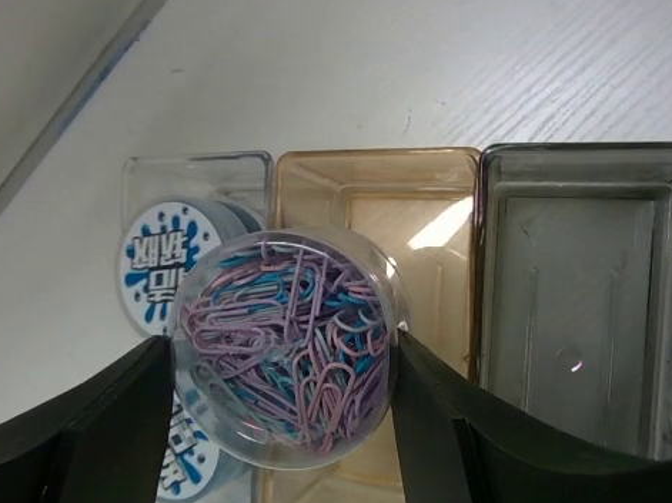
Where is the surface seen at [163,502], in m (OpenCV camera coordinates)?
(-0.073, 0.107, 0.231)

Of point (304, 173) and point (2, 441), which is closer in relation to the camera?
point (2, 441)

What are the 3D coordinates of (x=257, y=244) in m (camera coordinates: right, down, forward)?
(-0.019, -0.002, 0.134)

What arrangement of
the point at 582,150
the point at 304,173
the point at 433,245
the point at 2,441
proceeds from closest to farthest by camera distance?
the point at 2,441
the point at 582,150
the point at 304,173
the point at 433,245

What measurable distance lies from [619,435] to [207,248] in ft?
0.622

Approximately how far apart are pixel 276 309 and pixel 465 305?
15.1 centimetres

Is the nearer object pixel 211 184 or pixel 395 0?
pixel 211 184

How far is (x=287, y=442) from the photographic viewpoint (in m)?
0.131

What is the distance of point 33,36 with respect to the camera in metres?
0.307

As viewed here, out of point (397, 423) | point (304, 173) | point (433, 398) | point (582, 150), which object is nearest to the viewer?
point (433, 398)

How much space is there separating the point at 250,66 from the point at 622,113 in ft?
0.601

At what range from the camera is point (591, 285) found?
0.811ft

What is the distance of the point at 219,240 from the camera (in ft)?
0.732

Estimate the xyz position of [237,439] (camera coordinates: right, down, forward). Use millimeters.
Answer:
(-24, 46, 133)

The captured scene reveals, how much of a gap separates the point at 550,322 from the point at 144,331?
0.581 feet

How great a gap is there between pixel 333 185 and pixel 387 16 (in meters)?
0.106

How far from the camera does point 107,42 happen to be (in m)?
0.338

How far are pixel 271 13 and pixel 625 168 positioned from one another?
0.194 metres

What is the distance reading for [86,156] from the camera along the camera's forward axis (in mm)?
345

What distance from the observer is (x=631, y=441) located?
9.42 inches

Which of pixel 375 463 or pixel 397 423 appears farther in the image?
pixel 375 463

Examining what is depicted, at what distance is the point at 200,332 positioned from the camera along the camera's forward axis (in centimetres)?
13.6

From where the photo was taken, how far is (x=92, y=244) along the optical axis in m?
0.342
